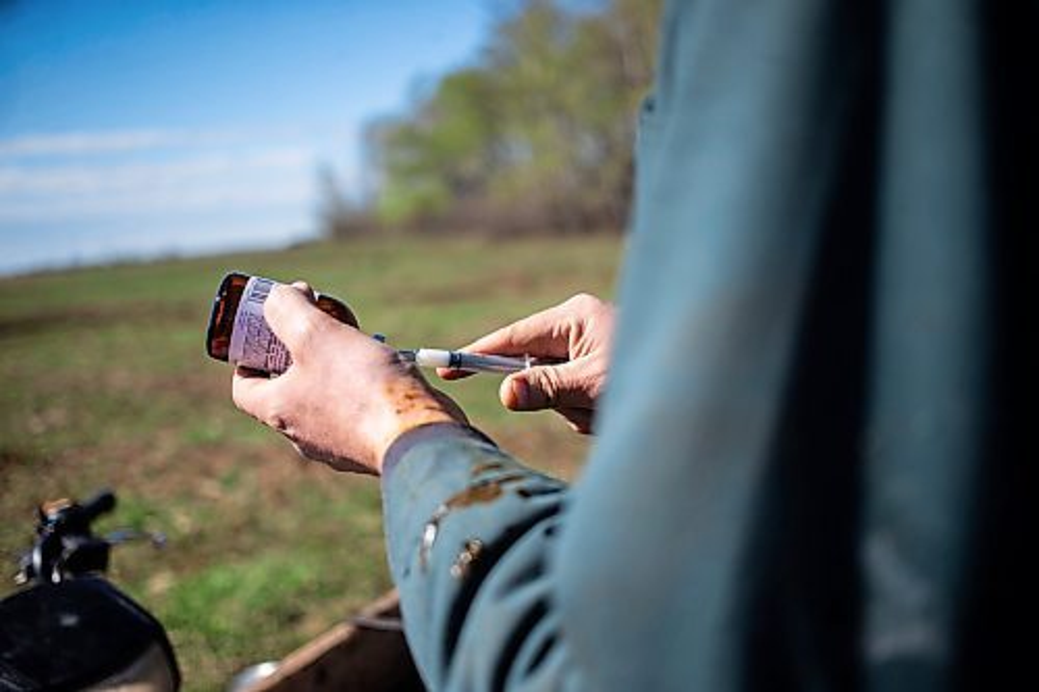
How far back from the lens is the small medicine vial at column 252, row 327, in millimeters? 1247
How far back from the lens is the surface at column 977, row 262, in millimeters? 760
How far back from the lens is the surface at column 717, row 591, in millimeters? 764
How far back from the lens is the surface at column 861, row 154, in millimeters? 770
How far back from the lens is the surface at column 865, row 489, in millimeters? 772
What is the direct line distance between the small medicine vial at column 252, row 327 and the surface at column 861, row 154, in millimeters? 614
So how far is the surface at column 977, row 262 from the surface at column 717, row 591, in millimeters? 202
